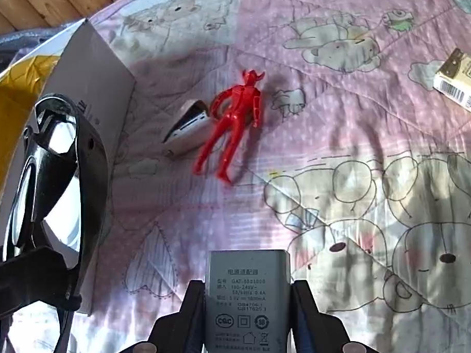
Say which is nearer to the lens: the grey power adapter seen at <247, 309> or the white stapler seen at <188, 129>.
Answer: The grey power adapter.
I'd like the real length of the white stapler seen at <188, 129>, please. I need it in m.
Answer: About 0.064 meters.
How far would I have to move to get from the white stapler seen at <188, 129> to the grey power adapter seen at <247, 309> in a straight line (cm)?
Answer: About 22.3 centimeters.
